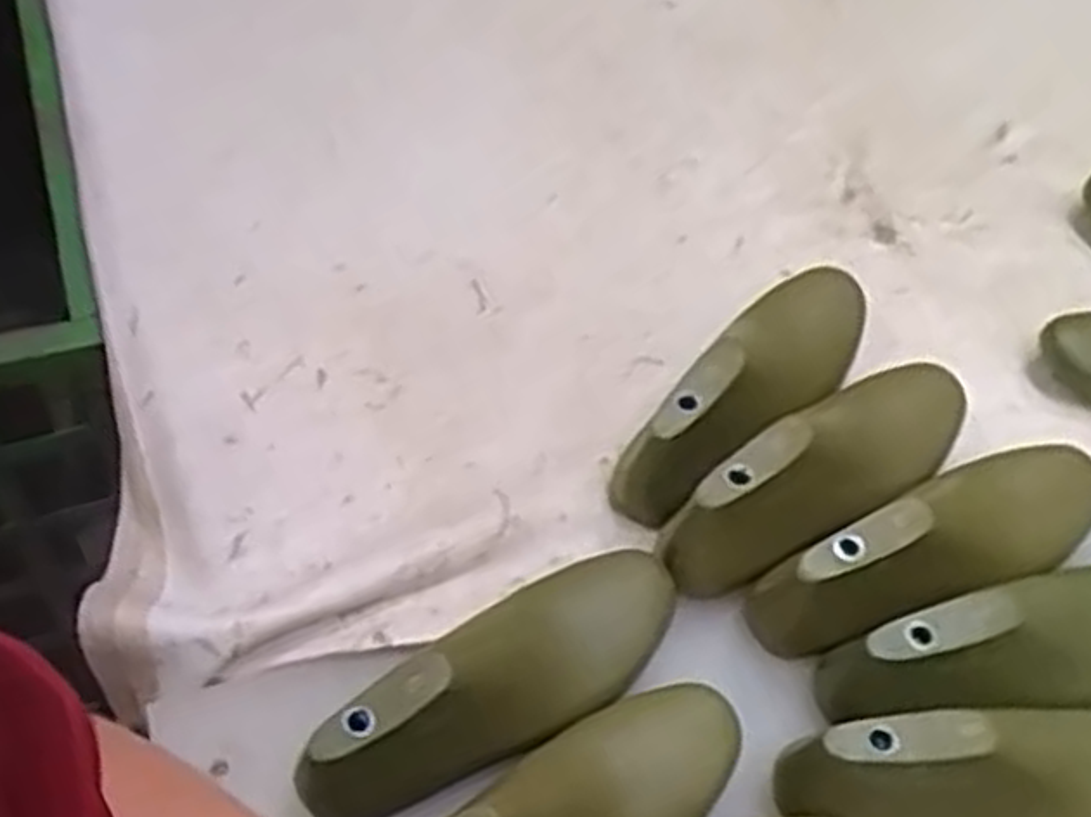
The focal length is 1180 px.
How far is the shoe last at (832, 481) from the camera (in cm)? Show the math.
Edges: (664, 563), (963, 387)
Real span ~ 20.2 cm
Apparent span = sqrt((963 - 664)**2 + (563 - 387)**2) = 347 px
Depth = focal length * real span / apparent span = 1180 * 20.2 / 347 = 68.7 cm
